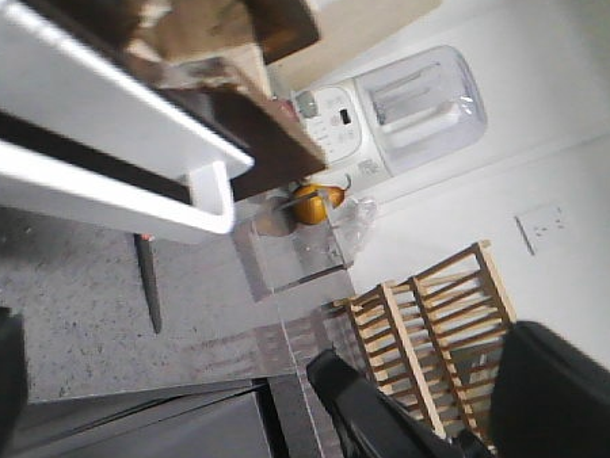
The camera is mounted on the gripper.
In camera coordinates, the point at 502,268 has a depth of 1308 mm.
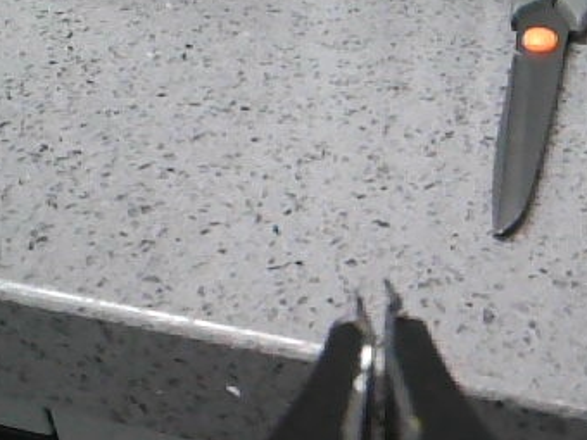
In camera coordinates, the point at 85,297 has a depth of 186 mm.
